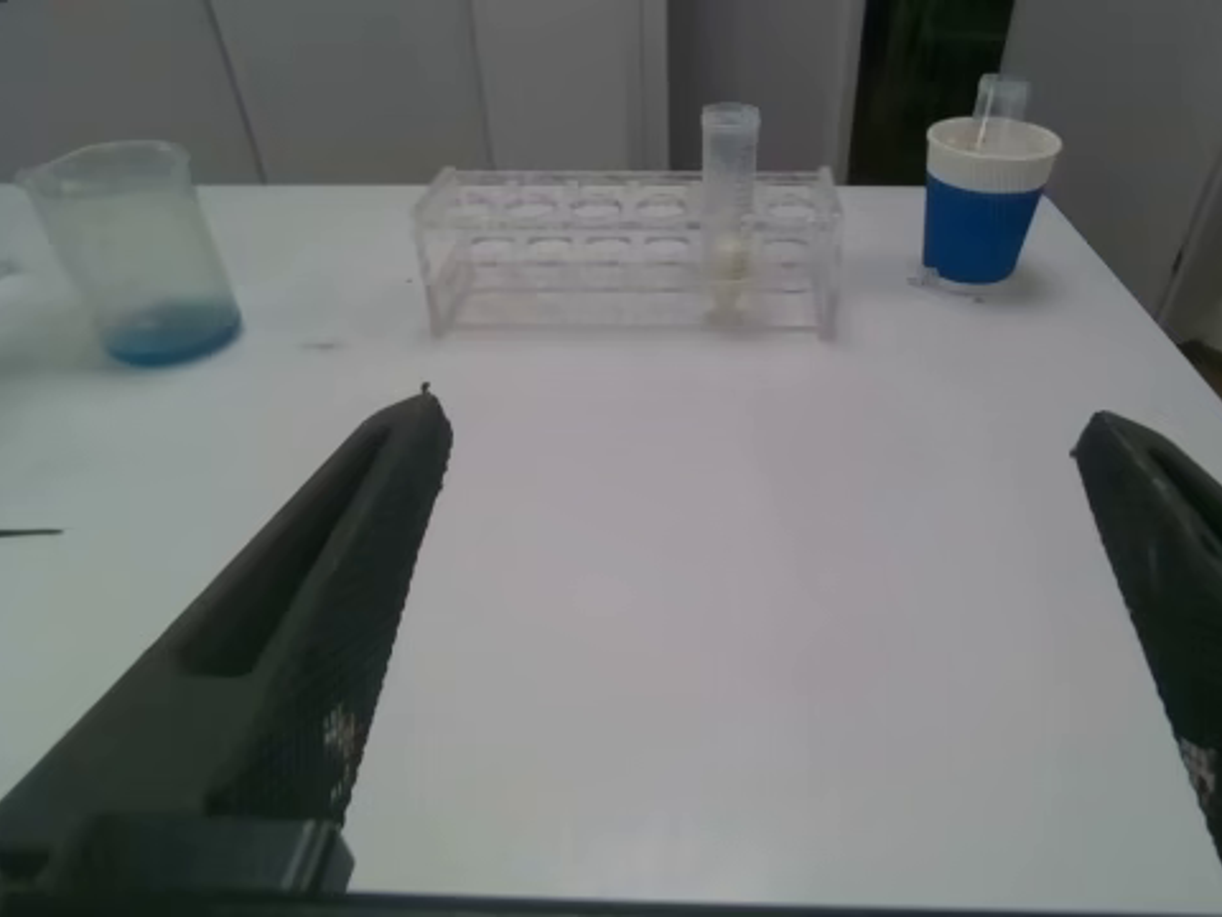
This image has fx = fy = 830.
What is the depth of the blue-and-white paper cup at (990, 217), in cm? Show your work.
Actual span: about 9.5 cm
Endpoints: (988, 280), (995, 120)
Span in the image = sqrt((995 - 988)^2 + (280 - 120)^2) = 160 px
Depth = focal length * actual span / span in the image = 830 * 9.5 / 160 = 49.3 cm
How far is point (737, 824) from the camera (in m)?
0.256
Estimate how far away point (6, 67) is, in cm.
122.1
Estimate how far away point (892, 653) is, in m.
0.306
